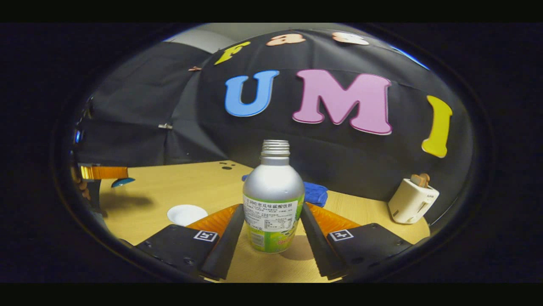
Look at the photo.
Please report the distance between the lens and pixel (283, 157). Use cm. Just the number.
12.1

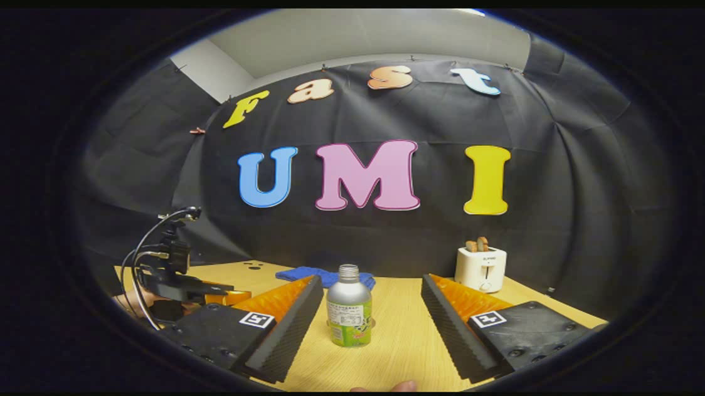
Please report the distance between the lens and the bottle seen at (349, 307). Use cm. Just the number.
22.2

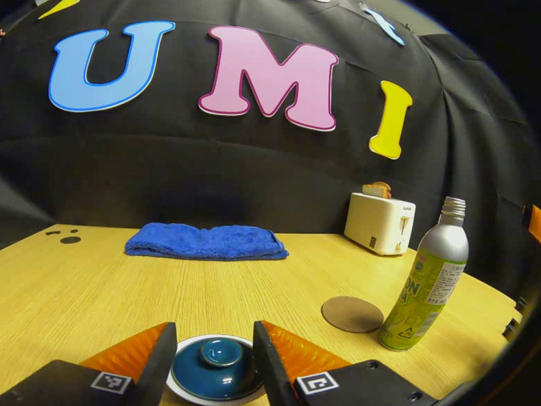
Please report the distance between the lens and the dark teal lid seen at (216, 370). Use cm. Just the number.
9.2

